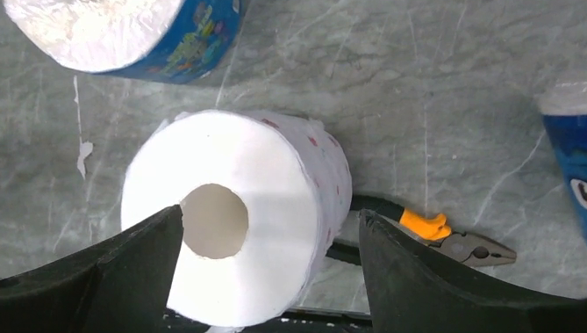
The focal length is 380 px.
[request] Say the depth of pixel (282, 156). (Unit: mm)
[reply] 175 mm.
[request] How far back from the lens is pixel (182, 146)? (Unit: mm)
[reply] 188 mm.
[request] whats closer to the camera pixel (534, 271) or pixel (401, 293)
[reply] Pixel (401, 293).
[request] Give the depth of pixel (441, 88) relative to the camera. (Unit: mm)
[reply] 275 mm.
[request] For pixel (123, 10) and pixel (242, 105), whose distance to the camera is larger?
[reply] Pixel (242, 105).
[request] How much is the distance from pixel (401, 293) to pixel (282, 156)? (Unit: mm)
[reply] 95 mm.
